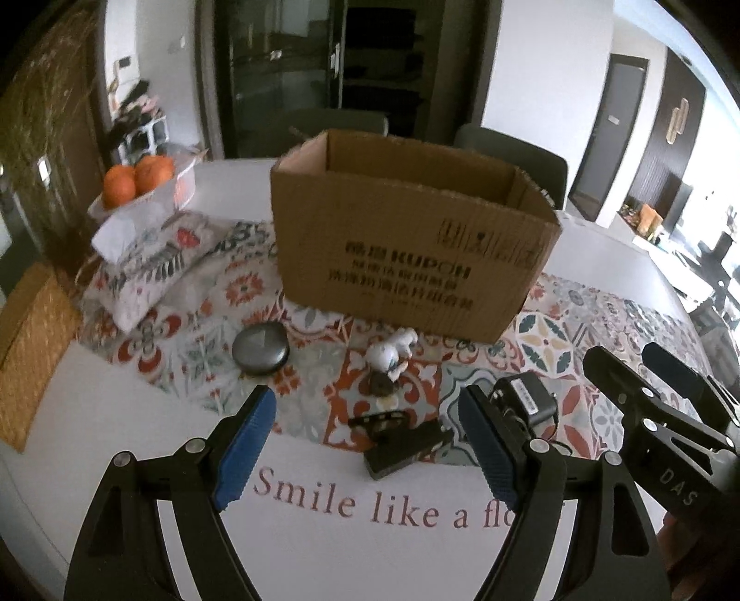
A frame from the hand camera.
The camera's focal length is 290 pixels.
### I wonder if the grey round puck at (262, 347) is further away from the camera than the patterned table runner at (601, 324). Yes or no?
No.

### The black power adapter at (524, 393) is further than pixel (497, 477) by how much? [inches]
Close to 5.8 inches.

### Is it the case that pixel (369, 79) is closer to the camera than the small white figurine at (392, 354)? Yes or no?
No.

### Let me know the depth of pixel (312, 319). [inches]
Around 11.6 inches.

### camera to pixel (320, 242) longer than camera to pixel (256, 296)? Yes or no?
No.

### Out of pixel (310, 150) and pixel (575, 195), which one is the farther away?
pixel (575, 195)

